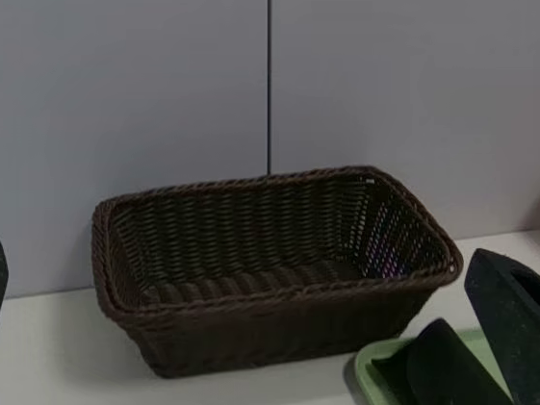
If I'm looking through this camera, how far away is the brown basket at (284, 266)?
a: 39.4 centimeters
b: 66.1 centimeters
b

How long is the brown basket at (284, 266) from one end to the other?
a: 29.3 centimeters
b: 50.9 centimeters
c: 88.4 centimeters
a

